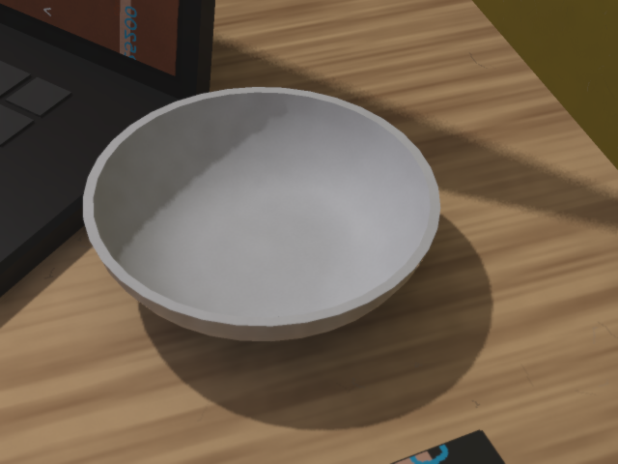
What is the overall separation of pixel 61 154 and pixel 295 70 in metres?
0.103

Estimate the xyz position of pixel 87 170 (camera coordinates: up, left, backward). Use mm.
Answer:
(20, 72, -351)

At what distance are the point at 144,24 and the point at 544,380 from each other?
178 mm

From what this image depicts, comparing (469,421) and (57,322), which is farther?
(57,322)

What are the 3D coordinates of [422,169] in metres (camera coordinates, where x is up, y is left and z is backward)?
(0.019, -0.035, -0.331)

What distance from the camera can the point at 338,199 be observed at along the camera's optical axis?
0.353m

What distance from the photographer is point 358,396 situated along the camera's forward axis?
0.303 metres

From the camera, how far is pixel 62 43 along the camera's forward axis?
399mm

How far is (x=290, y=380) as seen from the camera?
30.7 centimetres

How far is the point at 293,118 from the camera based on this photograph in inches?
14.18

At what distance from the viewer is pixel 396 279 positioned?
0.297 meters

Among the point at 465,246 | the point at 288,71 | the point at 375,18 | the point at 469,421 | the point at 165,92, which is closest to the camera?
the point at 469,421

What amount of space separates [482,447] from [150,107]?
179 mm

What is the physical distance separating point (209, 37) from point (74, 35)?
5.7cm

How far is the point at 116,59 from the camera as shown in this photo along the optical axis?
38.8 cm

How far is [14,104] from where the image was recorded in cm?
37.4

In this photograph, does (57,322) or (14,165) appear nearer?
(57,322)

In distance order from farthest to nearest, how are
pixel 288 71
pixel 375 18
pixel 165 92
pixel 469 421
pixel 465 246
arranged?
pixel 375 18 > pixel 288 71 > pixel 165 92 > pixel 465 246 > pixel 469 421

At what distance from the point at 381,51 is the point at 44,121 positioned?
0.444 feet

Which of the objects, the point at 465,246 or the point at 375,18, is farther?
the point at 375,18

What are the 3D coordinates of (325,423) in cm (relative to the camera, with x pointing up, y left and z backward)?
(-5.2, -0.5, -29.6)

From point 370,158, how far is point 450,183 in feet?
0.115

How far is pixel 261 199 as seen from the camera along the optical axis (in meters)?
0.356
